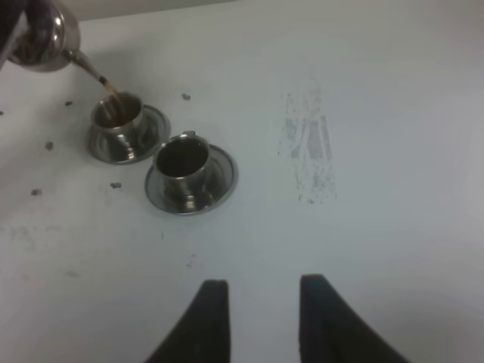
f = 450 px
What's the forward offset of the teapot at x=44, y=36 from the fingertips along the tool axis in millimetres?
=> 322 mm
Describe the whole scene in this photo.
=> Two shiny metal cups sit on matching saucers, and a metal pot with a spout is tilted over one of them at the upper left. Dark spots are scattered around the cups, and there is a patch of dark scuffs farther right. Two dark gripper fingers reach in from the bottom edge.
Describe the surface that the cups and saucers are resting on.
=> They are on a pale, whitish flat surface with some dark marks and scuffs.
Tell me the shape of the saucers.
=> The saucers are round.
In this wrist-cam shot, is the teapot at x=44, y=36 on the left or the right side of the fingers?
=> left
